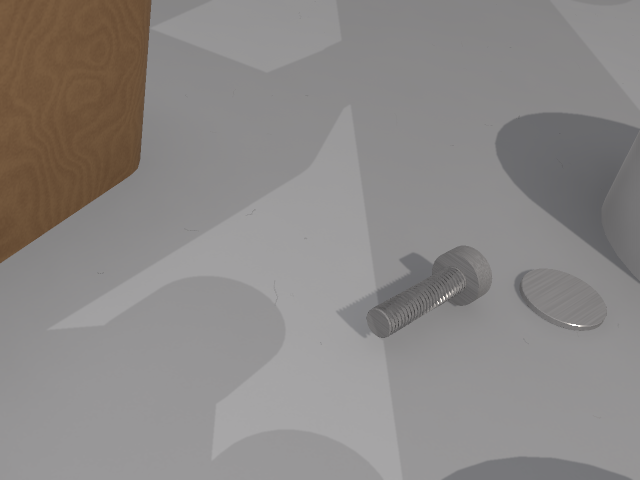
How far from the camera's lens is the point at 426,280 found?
0.194 m

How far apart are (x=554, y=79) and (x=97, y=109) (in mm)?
249

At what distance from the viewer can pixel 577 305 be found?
0.701 feet

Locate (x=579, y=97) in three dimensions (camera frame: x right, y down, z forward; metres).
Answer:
(0.123, -0.068, 0.355)

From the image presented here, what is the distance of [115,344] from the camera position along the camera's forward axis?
0.169m

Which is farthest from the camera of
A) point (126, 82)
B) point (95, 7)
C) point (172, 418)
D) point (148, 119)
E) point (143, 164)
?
point (148, 119)

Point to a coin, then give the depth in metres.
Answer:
(563, 299), 0.215 metres

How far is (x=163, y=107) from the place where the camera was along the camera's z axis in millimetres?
264

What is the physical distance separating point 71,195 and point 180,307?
4.6 centimetres

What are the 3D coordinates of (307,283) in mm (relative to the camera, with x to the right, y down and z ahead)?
(-3, 12, 200)

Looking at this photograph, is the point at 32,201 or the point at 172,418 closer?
the point at 172,418

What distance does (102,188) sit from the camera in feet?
0.698

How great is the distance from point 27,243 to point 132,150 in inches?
1.78

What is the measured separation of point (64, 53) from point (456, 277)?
112 millimetres

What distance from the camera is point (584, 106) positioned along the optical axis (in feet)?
1.137

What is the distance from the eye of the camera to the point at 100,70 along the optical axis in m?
0.189

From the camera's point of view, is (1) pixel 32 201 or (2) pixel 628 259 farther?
(2) pixel 628 259

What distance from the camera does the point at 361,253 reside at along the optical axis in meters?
0.216
